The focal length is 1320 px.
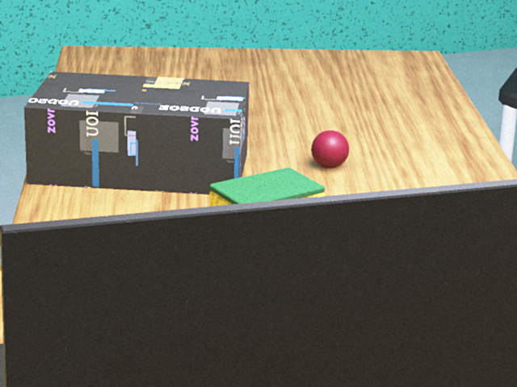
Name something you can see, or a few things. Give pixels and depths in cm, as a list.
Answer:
- box (136, 132): 127.9 cm

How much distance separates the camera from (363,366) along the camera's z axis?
0.785 m

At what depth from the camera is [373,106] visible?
1.570m

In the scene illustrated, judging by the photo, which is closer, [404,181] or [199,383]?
[199,383]

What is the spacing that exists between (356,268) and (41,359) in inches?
7.18

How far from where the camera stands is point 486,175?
1.372 meters

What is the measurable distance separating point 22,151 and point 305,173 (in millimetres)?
2271

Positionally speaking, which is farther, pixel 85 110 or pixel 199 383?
pixel 85 110

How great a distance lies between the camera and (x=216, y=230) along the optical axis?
0.705 meters

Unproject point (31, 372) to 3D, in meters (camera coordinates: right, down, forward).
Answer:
(-0.124, 0.097, 0.716)

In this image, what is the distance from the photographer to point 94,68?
167.3cm

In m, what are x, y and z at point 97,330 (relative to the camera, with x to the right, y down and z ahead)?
(-0.088, 0.075, 0.715)

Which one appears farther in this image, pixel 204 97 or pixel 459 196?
pixel 204 97

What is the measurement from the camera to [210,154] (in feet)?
4.207

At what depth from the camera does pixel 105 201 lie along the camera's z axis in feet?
4.182

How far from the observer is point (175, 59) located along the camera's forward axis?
172.0 cm

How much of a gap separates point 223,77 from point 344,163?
31.5cm

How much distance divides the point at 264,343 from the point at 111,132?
0.566 metres
